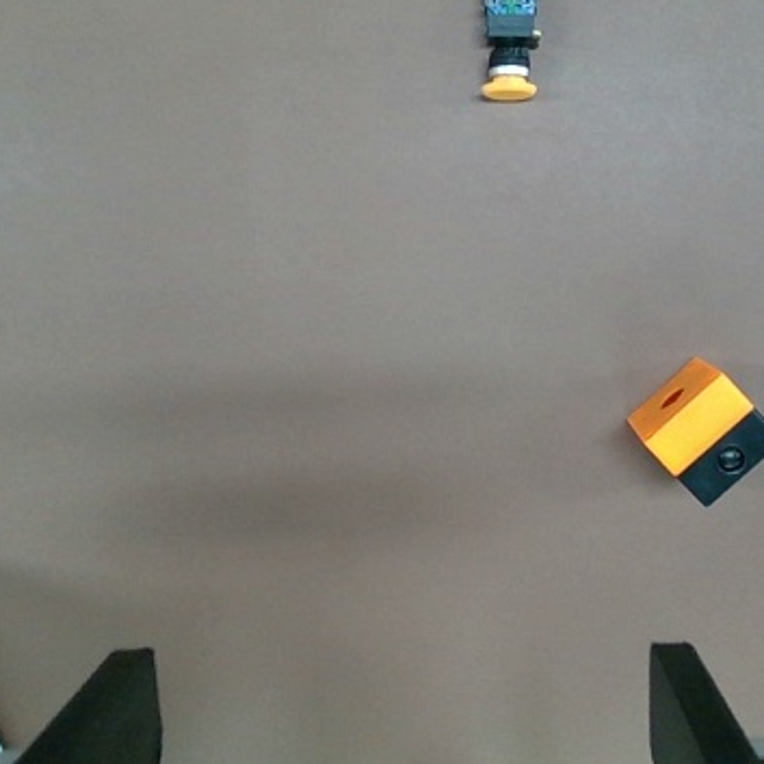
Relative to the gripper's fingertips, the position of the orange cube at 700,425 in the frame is higher.
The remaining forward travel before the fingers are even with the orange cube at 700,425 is 402 millimeters.
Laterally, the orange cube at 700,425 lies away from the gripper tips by 178 millimeters to the right.
